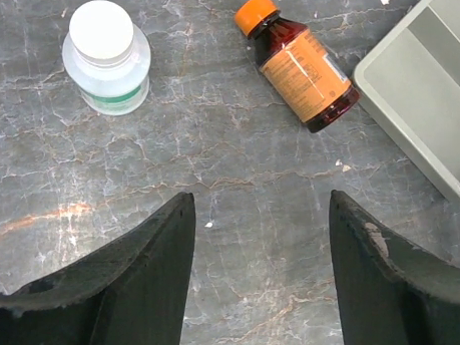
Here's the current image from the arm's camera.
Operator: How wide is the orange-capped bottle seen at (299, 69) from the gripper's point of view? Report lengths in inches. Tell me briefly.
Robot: About 1.7 inches.
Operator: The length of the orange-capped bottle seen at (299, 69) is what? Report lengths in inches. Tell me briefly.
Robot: About 3.8 inches, I think.
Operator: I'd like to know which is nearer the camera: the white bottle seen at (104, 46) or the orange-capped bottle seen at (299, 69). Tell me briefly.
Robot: Looks like the white bottle.
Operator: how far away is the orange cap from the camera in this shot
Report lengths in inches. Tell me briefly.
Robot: It's roughly 11.4 inches from the lens.
